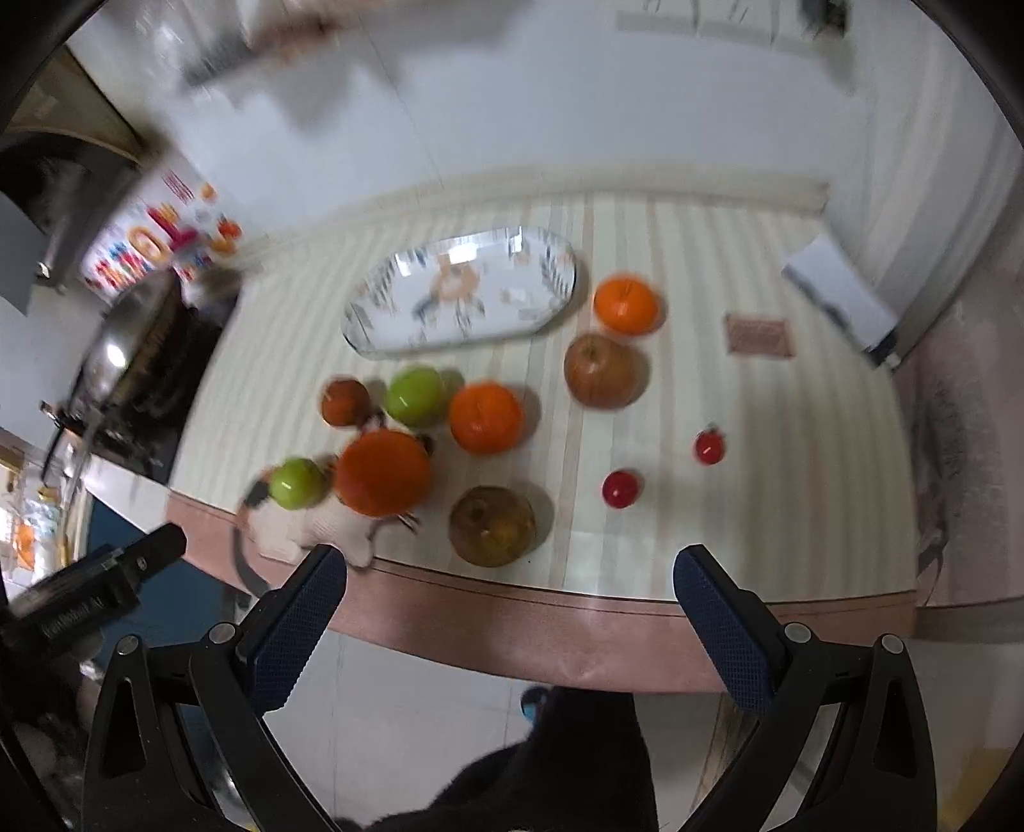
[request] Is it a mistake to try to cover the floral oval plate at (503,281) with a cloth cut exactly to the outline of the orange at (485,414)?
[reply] Yes.
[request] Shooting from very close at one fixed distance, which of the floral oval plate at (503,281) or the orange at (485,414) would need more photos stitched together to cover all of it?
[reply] The floral oval plate.
